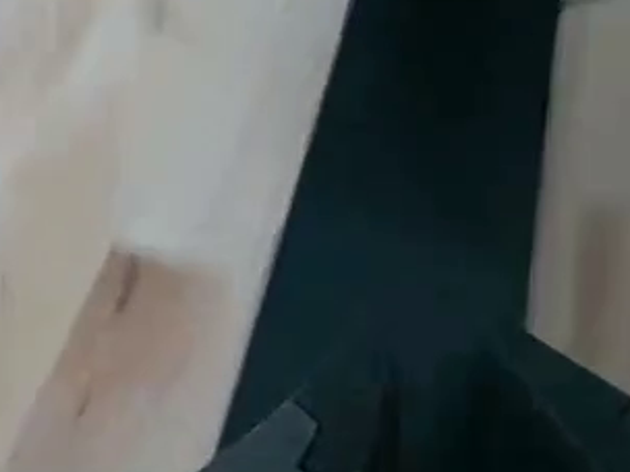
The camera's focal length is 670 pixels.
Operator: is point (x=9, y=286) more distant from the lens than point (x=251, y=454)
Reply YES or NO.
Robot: YES.
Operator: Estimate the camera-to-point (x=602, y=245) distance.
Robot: 198mm.
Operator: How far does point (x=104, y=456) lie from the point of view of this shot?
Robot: 171mm.
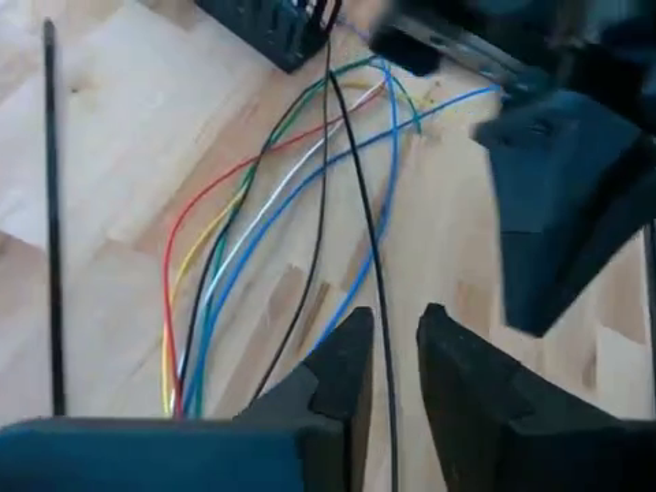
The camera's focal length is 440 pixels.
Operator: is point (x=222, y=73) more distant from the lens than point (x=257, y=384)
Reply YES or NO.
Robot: YES.
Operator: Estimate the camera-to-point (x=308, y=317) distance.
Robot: 248mm.
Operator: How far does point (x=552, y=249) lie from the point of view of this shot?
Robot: 149mm.
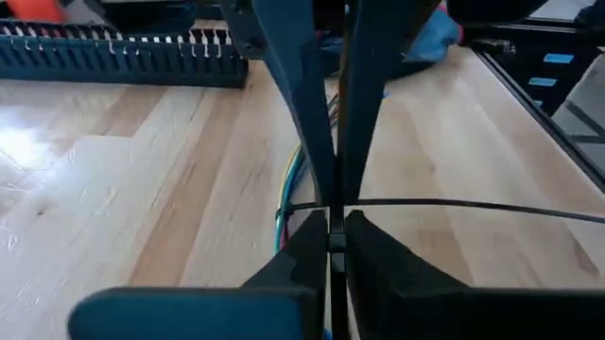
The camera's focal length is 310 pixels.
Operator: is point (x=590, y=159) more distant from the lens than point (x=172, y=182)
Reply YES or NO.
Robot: YES.
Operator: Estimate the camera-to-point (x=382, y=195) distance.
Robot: 239mm.
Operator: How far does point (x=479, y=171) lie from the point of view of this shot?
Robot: 266mm.
